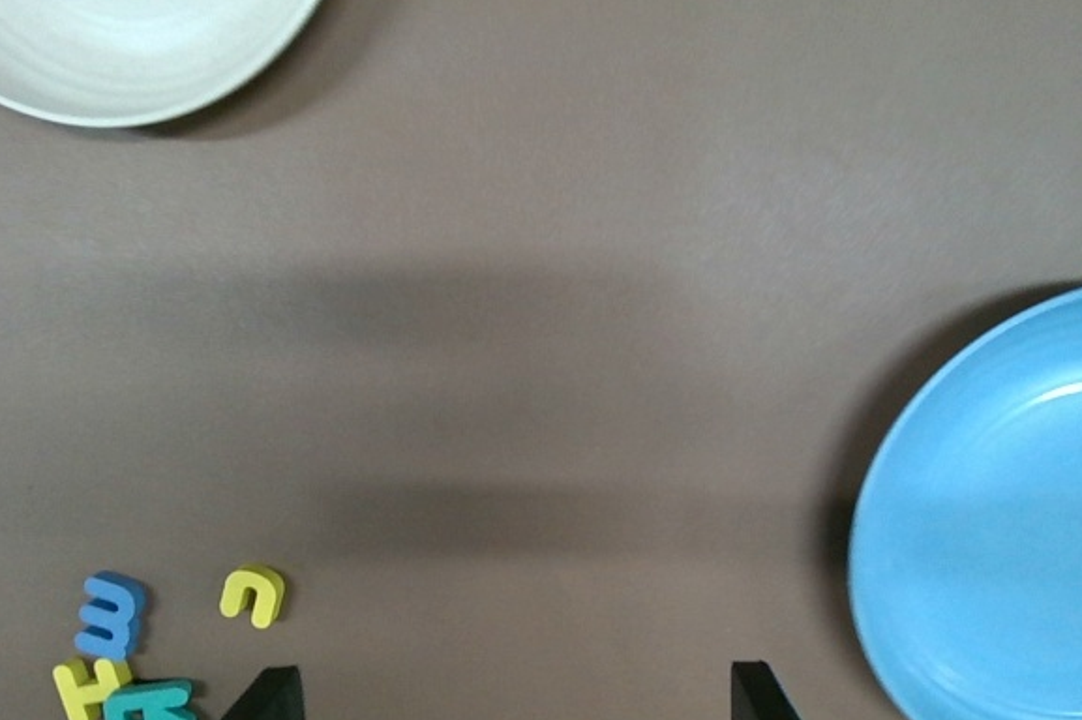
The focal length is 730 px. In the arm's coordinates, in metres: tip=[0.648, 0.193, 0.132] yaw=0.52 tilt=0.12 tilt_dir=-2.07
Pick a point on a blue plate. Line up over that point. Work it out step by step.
Blue plate: pixel (1006, 542)
Where the gripper would land: (570, 498)
Error right in the image ~ 0.170 m
Error up in the image ~ -0.015 m
Image right, in the arm's axes = (cos(yaw), sin(yaw)) = (cos(0.52), sin(0.52)) = (0.868, 0.497)
Image up, in the arm's axes = (-sin(yaw), cos(yaw)) = (-0.497, 0.868)
Move = error right * image right + error up * image up = 0.170 * (0.868, 0.497) + (-0.015) * (-0.497, 0.868) = (0.155, 0.071) m
Goal = tip + move = (0.648, 0.193) + (0.155, 0.071) = (0.803, 0.264) m
Distance to move = sqrt(0.155**2 + 0.071**2) = 0.170 m
Lined up before the move (within 0.02 m)? 0.170 >= 0.02, so no
